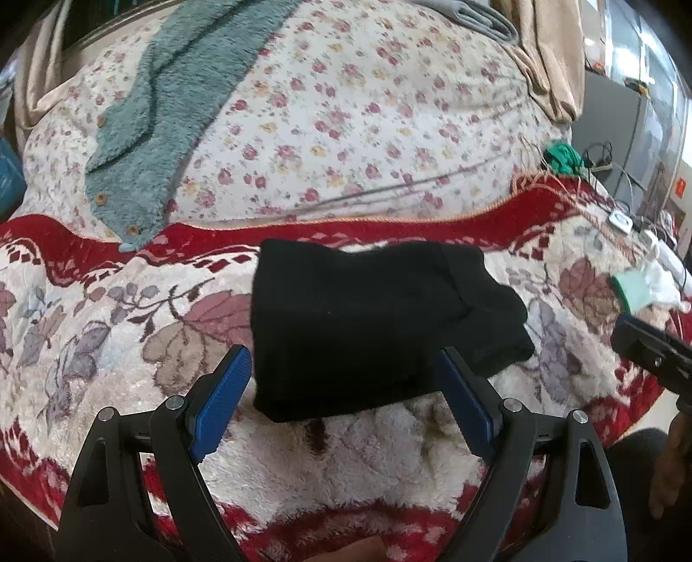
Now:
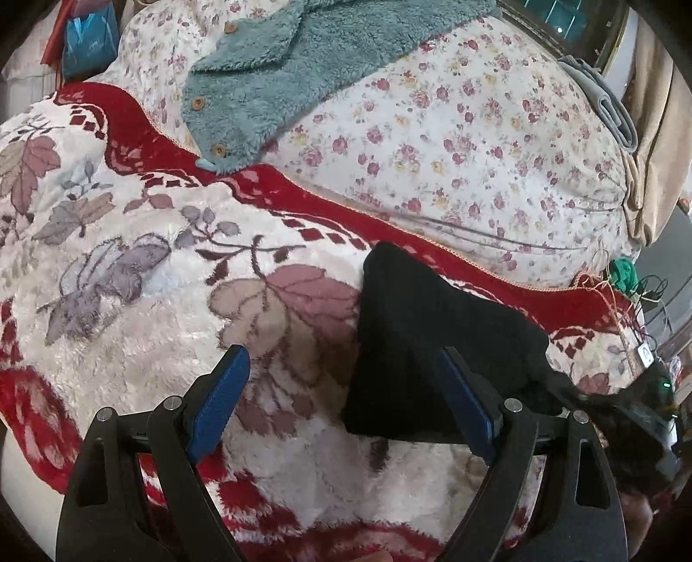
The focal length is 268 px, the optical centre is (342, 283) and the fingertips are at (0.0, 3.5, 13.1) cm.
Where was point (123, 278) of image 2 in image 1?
[79, 362]
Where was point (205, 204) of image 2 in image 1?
[125, 281]
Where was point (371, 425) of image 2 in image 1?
[295, 410]
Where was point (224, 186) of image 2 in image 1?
[138, 259]
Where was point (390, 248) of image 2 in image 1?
[273, 246]
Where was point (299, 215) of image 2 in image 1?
[209, 254]
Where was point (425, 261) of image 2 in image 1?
[334, 240]
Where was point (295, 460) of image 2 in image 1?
[235, 460]
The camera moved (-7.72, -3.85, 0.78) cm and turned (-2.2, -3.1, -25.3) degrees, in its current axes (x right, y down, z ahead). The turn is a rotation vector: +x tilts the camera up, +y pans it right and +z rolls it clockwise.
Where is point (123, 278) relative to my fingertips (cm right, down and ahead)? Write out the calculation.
Match in image 1: (79, 362)
Lens distortion: too large to triangulate
Depth ≈ 16.5 cm
Right of the camera ≈ -18.0 cm
Down from the camera ≈ -0.4 cm
From the fingertips = (right, down, depth) - fingertips = (-18.0, -0.4, 16.5) - (0.0, 3.5, 13.1) = (-18.0, -3.9, 3.4) cm
Between the fingers? no
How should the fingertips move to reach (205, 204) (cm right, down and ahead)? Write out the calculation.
Match in image 1: (125, 281)
Lens distortion: too large to triangulate
Depth ≈ 25.8 cm
Right of the camera ≈ -15.2 cm
Down from the camera ≈ -8.7 cm
From the fingertips = (right, down, depth) - fingertips = (-15.2, -8.7, 25.8) - (0.0, 3.5, 13.1) = (-15.2, -12.2, 12.7) cm
Between the fingers? no
